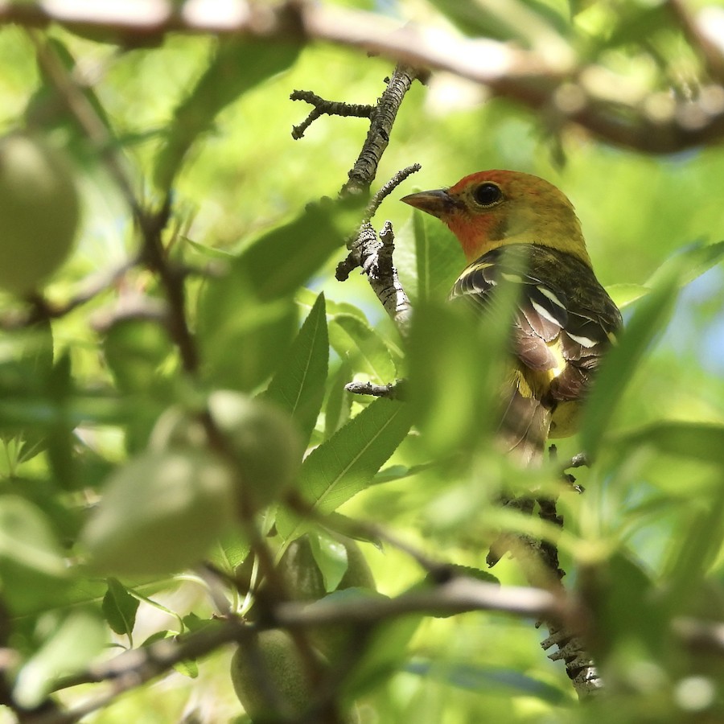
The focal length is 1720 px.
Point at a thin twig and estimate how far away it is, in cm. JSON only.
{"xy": [125, 187], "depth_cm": 34.0}
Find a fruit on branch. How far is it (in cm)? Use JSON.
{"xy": [159, 513], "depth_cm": 33.2}
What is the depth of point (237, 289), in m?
0.359
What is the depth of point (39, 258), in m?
0.349
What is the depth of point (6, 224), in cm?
34.6
